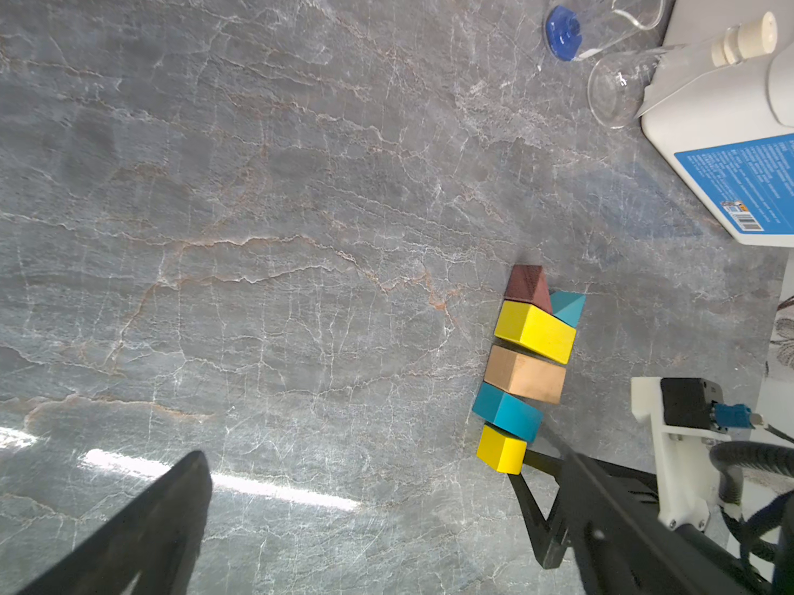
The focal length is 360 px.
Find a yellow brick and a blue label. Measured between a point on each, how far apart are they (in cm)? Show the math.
Yellow brick: at (528, 328), depth ~ 28.0 cm
Blue label: at (769, 179), depth ~ 36.1 cm
Gap across the image ~ 30.2 cm
Depth gap = 36.1 - 28.0 = 8.1 cm
Distance = sqrt(gap across the image**2 + depth gap**2) = sqrt(30.2**2 + 8.1**2) = 31.3 cm
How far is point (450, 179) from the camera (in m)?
0.28
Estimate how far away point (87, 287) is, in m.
0.18
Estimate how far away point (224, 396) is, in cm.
21.1
